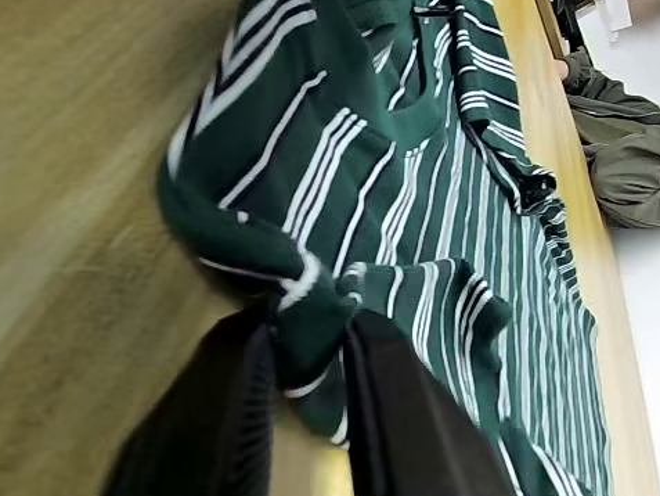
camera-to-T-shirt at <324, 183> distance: 121mm
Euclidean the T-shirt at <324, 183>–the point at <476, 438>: 79mm
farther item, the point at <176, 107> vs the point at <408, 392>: the point at <176, 107>
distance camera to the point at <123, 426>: 71mm
